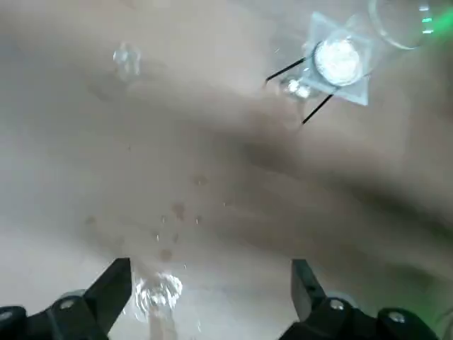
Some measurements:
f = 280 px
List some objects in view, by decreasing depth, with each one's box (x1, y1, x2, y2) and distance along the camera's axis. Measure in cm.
- clear round glass: [368, 0, 434, 50]; 69.3 cm
- clear square glass: [299, 12, 374, 106]; 44.3 cm

